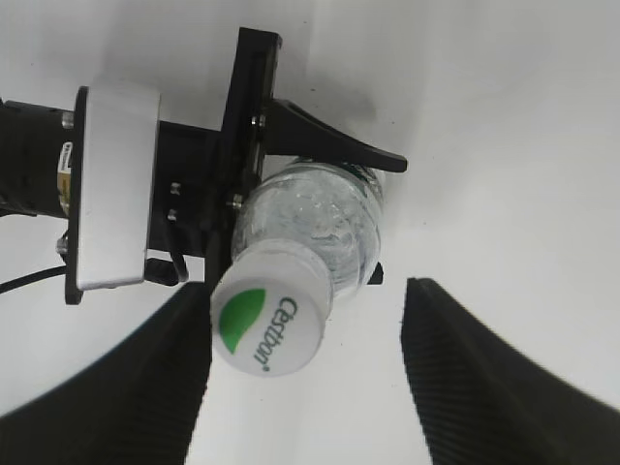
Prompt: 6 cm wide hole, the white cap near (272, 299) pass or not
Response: yes

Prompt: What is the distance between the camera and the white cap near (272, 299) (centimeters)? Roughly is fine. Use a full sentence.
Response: The white cap near (272, 299) appears at a camera distance of 11 cm.

